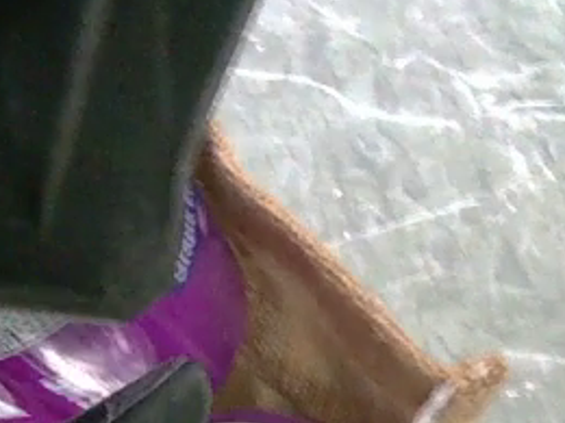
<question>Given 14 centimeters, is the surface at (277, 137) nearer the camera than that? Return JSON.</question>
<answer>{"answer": false}</answer>
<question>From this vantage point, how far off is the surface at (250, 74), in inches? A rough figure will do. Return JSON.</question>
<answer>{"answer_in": 14}</answer>
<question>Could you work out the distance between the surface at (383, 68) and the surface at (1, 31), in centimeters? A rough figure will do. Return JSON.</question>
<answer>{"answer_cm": 27}</answer>
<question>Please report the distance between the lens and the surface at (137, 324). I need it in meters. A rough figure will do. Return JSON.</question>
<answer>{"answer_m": 0.15}</answer>
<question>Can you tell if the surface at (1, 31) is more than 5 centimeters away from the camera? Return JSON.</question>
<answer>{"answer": true}</answer>
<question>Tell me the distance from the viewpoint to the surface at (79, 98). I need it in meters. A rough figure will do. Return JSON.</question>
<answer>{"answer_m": 0.09}</answer>
